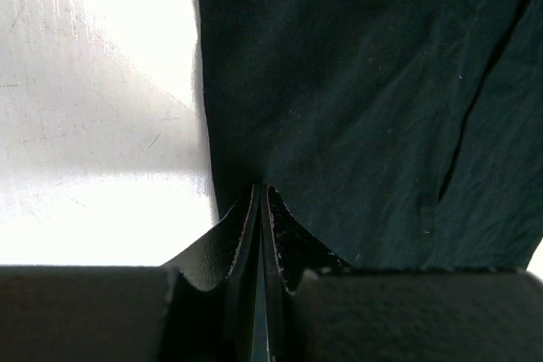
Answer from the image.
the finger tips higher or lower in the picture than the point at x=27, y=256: higher
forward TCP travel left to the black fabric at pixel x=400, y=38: 4.5 cm
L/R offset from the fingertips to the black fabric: 5.1 cm to the right
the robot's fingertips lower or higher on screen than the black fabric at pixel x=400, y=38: lower
